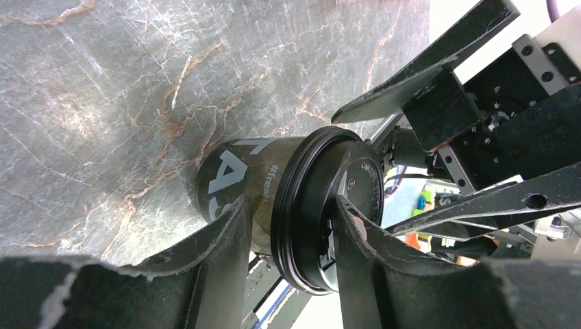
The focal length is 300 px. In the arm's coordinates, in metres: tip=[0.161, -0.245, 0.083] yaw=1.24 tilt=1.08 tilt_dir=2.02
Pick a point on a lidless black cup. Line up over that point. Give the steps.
Lidless black cup: pixel (242, 166)
Spot straight below the gripper: (216, 183)
Gap right in the image ≈ 0.002 m
Gap up in the image ≈ 0.013 m
Image right, in the arm's axes = (cos(yaw), sin(yaw)) = (cos(1.24), sin(1.24)) = (0.325, 0.946)
Image up, in the arm's axes = (-sin(yaw), cos(yaw)) = (-0.946, 0.325)
Move = gap right * image right + gap up * image up = 0.002 * (0.325, 0.946) + 0.013 * (-0.946, 0.325) = (-0.012, 0.006) m
New position = tip + move = (0.161, -0.245) + (-0.012, 0.006) = (0.149, -0.239) m
Length of the move = sqrt((-0.012)^2 + 0.006^2) = 0.013 m
Already lined up (within 0.02 m)? 0.013 < 0.02, so yes
